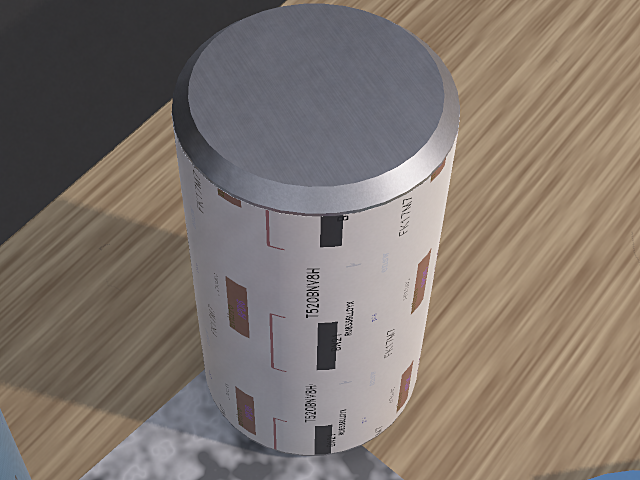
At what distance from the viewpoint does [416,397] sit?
342 mm

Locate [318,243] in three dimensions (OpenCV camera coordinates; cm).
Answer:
(0.0, 0.1, 24.3)

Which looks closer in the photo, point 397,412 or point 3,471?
point 3,471

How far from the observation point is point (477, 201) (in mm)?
390

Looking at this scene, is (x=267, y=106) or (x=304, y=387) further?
(x=304, y=387)

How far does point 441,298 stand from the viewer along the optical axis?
365 mm

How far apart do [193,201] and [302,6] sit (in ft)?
0.180

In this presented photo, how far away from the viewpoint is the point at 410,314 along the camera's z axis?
0.939ft

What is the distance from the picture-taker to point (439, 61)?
0.855ft

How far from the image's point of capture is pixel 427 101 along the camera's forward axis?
249 mm

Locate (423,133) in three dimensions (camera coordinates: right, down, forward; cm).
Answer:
(2.3, -2.3, 24.3)

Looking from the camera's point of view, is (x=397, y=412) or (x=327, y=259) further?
(x=397, y=412)

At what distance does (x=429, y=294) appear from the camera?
0.299 meters

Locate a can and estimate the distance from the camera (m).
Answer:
[313,218], 0.236 m

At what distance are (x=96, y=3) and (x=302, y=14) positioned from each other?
0.513 meters

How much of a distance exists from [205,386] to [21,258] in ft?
0.265

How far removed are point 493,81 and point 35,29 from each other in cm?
38.3

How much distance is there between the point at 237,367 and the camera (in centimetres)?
29.8
